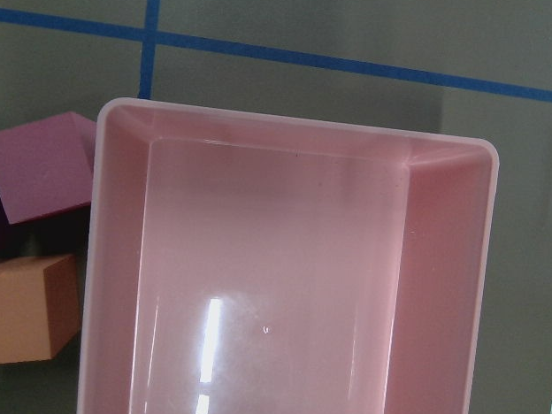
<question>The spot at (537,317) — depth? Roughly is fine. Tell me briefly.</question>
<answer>The camera is 15 inches from the spot at (537,317).</answer>
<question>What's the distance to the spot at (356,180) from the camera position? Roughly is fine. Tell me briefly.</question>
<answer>14 inches or so.</answer>
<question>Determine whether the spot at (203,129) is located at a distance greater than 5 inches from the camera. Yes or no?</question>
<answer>yes</answer>
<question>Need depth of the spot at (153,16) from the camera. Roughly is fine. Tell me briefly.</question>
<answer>It's roughly 13 inches from the lens.</answer>
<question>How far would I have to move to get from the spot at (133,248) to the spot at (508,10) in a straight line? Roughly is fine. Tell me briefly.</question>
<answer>The distance is about 15 inches.</answer>
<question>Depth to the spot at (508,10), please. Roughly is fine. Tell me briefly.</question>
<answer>Approximately 14 inches.</answer>
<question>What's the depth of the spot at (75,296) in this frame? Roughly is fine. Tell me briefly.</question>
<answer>Roughly 13 inches.</answer>
